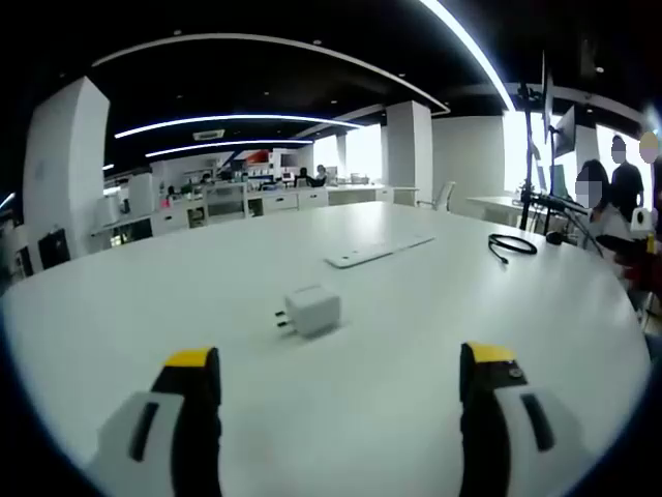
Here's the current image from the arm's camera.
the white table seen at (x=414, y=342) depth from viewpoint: 0.19m.
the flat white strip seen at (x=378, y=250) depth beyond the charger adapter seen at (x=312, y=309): 0.24m.
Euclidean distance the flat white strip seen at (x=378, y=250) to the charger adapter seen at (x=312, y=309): 0.26m.
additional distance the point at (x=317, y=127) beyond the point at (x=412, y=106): 2.54m.
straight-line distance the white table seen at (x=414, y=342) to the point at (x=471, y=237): 0.46m.
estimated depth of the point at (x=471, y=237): 0.52m.
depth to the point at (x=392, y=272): 0.33m.
